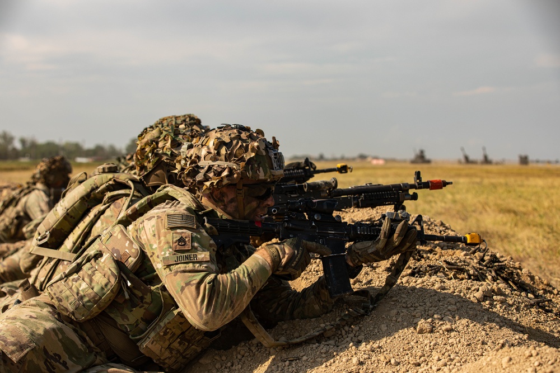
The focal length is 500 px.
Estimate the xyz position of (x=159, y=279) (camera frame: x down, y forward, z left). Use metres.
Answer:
(0.73, 3.95, 0.94)

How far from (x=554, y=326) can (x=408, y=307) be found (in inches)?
59.1

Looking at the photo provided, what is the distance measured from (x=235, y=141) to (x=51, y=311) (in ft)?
6.37

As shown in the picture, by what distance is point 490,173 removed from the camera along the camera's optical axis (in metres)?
32.6

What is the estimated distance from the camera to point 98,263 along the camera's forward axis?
3.86m

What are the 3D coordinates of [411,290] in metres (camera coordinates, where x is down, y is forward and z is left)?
(1.04, 5.02, -1.31)

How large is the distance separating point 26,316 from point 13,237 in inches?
266

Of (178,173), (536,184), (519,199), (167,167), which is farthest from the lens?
(536,184)

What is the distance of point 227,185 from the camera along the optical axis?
164 inches

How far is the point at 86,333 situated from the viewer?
3.94 m

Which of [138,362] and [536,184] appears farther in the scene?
[536,184]

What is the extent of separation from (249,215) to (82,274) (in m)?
1.39

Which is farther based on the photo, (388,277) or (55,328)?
(388,277)

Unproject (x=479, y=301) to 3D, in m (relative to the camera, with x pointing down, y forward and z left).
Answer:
(1.10, 4.82, -1.91)

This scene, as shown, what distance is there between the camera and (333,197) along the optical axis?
5.98 metres

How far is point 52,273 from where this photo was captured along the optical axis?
5.15 metres

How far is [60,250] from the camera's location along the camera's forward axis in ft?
17.6

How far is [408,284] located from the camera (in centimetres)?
521

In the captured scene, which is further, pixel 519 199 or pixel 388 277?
pixel 519 199

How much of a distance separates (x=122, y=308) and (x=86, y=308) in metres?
0.27

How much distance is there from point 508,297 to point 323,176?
77.0 ft

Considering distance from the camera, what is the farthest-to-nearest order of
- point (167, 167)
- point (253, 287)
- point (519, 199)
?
point (519, 199) > point (167, 167) > point (253, 287)

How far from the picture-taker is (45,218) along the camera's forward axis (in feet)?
18.5
